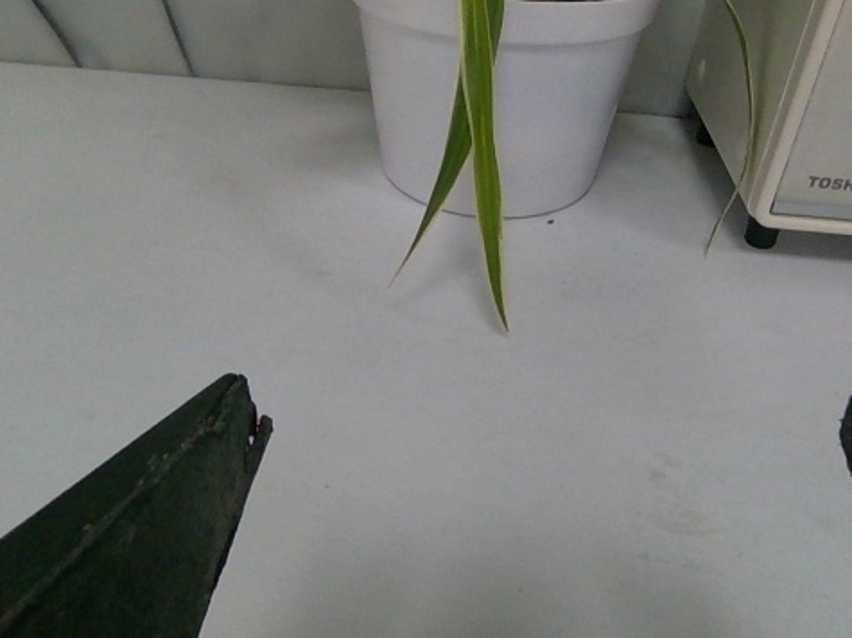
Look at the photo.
Prompt: Does the oven at <833, 81> lie left or right of the jaws?
Response: right

Prompt: how far forward must the claw go to be level with the oven at <833, 81>
(in centimeters)
Response: roughly 25 cm

